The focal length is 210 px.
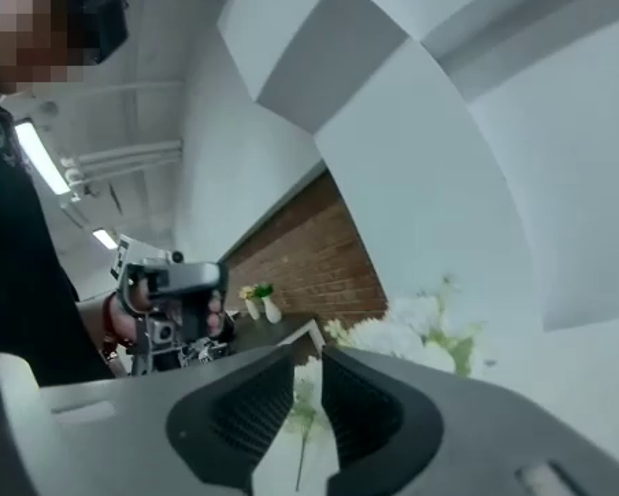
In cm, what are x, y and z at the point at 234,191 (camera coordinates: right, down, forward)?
(-49.0, -37.3, 128.6)

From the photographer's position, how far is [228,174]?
129.3 cm

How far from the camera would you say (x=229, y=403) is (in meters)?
0.06

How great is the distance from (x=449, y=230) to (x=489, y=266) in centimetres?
12.2

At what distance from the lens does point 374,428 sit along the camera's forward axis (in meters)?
0.06

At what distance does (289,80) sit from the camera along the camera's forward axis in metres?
0.47

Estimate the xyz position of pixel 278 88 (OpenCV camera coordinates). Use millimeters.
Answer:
(-87, -448, 491)

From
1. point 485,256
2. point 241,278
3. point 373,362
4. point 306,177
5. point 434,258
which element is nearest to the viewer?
point 373,362

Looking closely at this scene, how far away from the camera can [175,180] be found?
2.61 metres

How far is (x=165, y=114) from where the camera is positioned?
173.2 centimetres

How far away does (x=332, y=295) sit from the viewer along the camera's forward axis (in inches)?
44.47

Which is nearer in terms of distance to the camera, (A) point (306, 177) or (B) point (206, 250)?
(A) point (306, 177)

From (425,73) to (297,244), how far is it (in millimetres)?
998

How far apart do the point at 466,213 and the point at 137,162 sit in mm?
2791

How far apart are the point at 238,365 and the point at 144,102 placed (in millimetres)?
2577

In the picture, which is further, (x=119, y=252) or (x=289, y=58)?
(x=289, y=58)

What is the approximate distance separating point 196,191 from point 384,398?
7.689ft

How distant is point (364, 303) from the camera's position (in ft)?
3.17

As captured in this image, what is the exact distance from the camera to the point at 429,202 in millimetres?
440

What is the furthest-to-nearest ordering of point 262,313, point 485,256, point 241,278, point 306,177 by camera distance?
1. point 241,278
2. point 262,313
3. point 306,177
4. point 485,256

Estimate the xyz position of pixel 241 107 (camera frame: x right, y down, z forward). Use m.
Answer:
(-0.363, -0.751, 0.951)

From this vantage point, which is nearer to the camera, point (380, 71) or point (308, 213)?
point (380, 71)

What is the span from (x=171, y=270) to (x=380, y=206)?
1.660ft
